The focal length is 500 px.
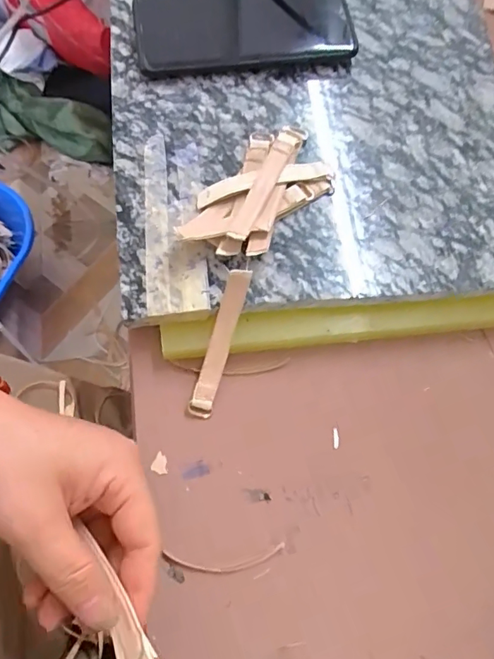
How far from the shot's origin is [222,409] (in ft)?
1.06

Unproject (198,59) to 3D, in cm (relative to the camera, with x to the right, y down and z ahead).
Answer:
(-3.5, -19.3, 35.8)

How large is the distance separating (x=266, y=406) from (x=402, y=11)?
0.33 m

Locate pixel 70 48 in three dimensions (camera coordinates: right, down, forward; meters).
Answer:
(-0.326, -0.519, 0.917)

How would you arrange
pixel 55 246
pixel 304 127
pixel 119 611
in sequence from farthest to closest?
pixel 55 246 > pixel 304 127 > pixel 119 611

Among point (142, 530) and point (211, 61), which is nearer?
point (142, 530)

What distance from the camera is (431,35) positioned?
15.40 inches

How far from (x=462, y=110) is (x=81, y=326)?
87.5cm

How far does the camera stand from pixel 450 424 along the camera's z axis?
33.1cm

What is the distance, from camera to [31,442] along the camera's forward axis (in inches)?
8.70

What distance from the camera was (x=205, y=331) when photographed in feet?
1.04

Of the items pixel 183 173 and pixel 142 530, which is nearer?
pixel 142 530

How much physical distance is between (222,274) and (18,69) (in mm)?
1052

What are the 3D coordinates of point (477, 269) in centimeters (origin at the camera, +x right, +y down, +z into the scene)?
(15.2, -3.9, 33.3)

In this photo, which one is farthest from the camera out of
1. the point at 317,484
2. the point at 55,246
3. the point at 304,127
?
the point at 55,246

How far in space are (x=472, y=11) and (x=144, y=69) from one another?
26.9 centimetres

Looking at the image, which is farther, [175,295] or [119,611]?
[175,295]

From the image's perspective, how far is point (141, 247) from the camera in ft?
1.05

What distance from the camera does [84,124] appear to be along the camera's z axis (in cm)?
112.8

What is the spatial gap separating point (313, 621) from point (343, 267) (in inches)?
8.35

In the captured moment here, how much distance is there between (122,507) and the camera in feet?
0.75

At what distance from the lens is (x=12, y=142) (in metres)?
1.17

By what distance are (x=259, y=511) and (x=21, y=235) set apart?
884mm
